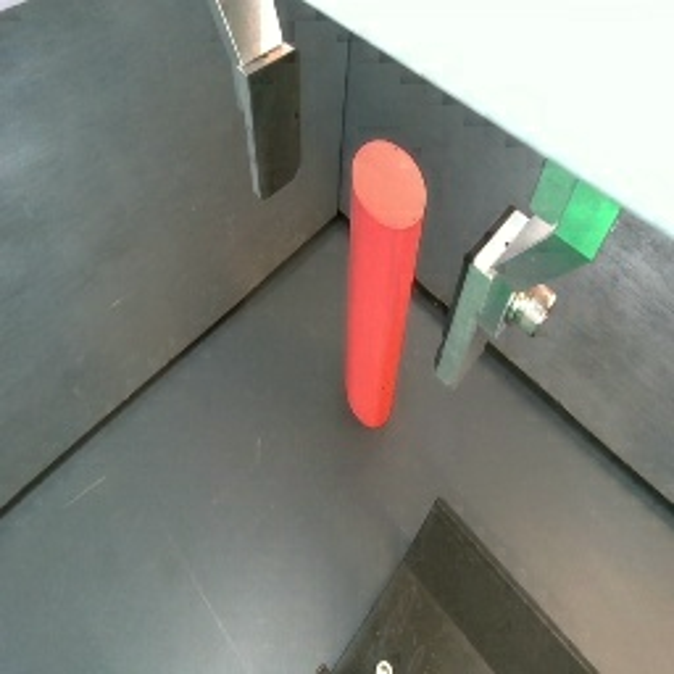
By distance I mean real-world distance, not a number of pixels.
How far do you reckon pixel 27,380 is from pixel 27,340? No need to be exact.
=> Looks like 2 cm.
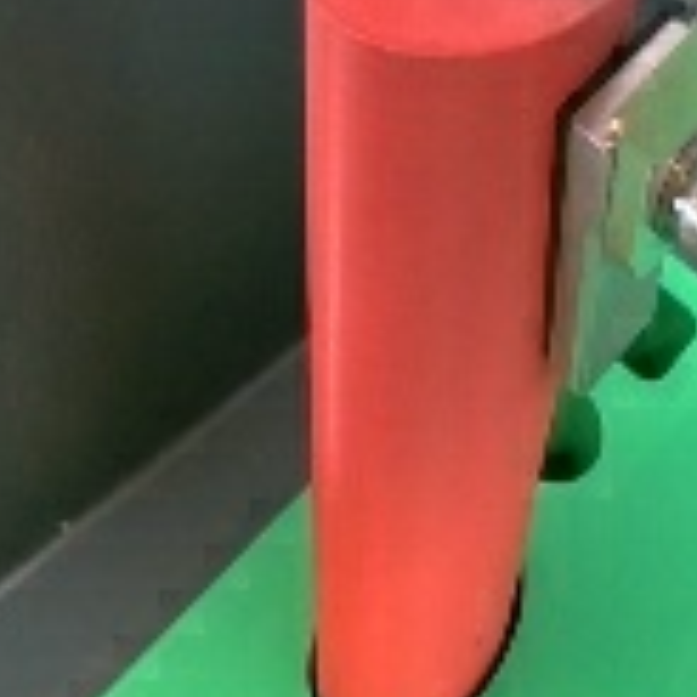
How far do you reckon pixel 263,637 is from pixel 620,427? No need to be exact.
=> Looks like 10 cm.
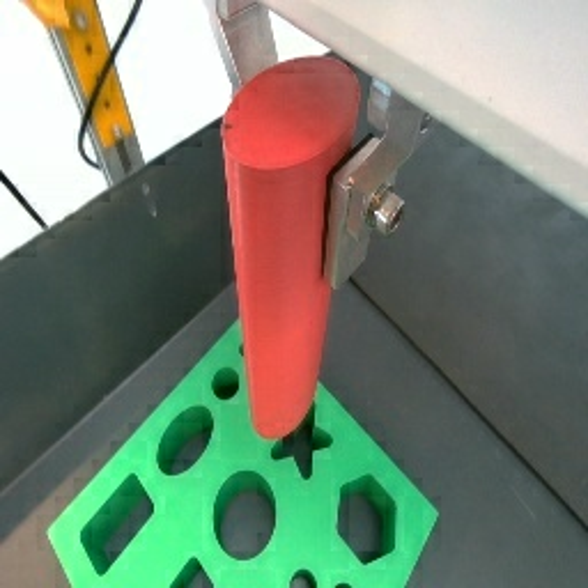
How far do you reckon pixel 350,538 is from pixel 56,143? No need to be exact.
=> Looks like 56 cm.
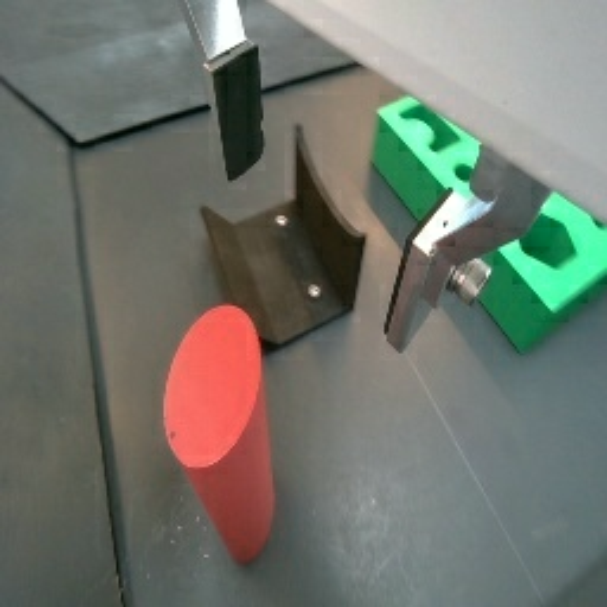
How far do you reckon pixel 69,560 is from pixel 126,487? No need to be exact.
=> Looks like 5 cm.
